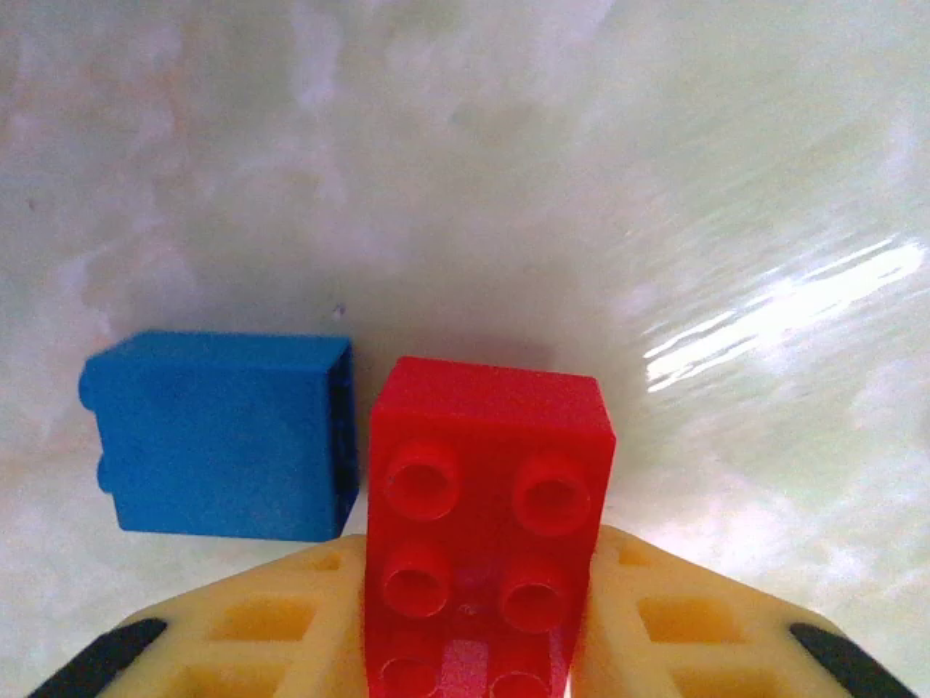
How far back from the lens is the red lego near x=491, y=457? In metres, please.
0.075 metres

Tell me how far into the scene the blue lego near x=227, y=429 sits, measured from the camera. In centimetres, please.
8.9 centimetres

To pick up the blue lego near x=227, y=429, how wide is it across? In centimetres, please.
4.0 centimetres

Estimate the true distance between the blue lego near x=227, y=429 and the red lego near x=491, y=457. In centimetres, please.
4.3 centimetres

